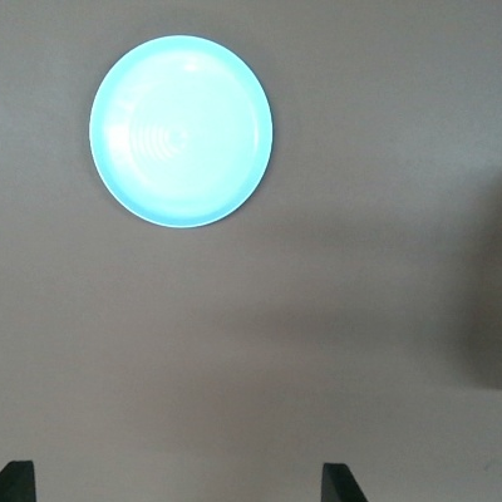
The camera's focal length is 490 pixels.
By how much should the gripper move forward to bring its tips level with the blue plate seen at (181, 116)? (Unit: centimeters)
About 35.3 cm, forward only.

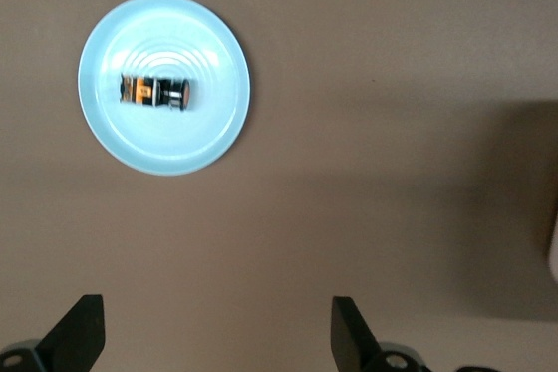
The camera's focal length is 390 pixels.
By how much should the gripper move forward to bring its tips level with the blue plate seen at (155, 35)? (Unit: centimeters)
About 25.6 cm, forward only.

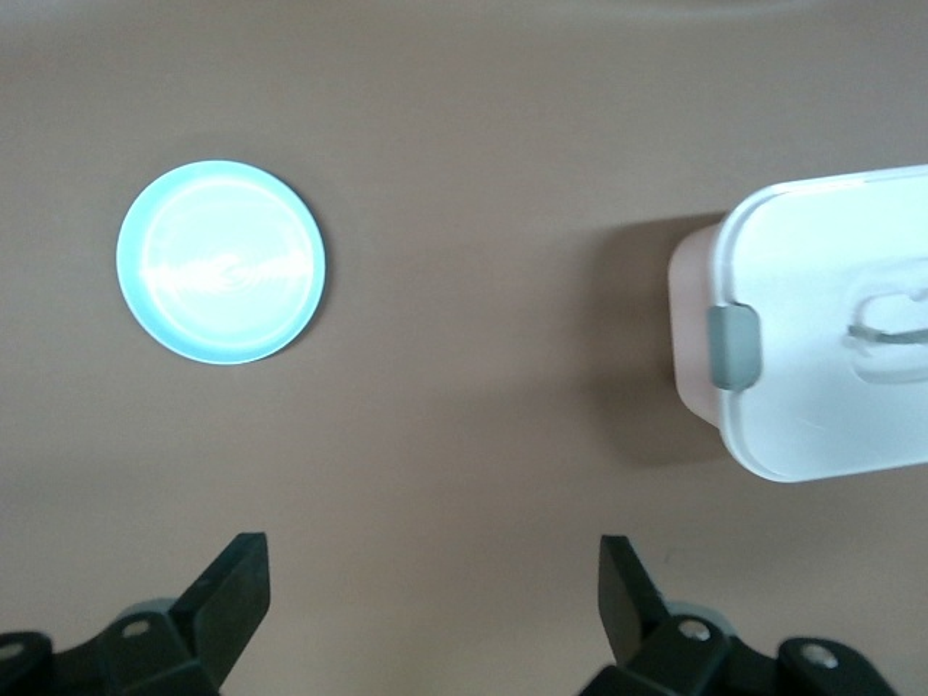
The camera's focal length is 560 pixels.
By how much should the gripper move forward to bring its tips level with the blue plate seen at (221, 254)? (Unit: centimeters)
About 36.9 cm, forward only.

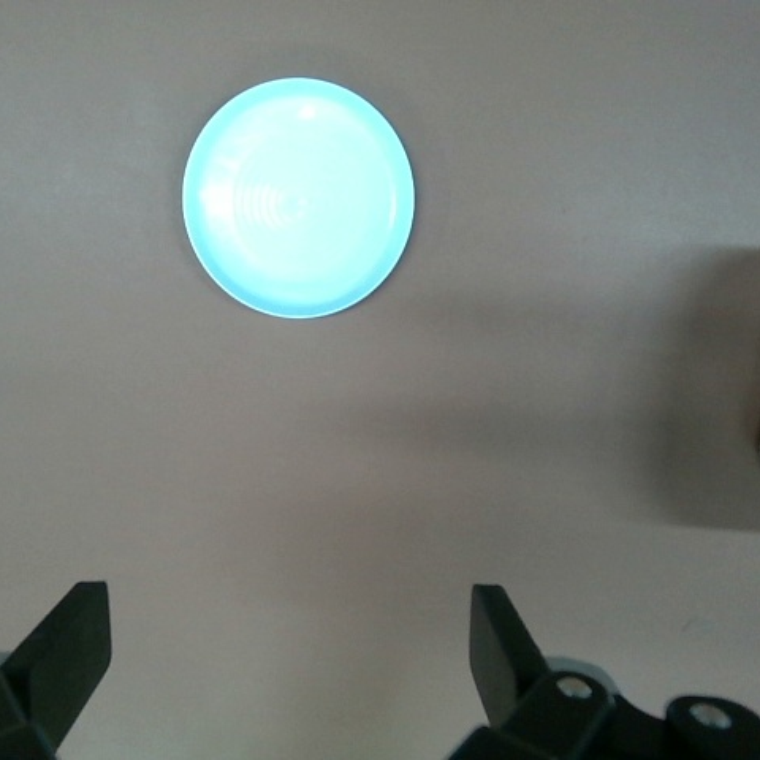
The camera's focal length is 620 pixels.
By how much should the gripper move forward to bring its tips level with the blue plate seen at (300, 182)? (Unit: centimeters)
About 35.1 cm, forward only.

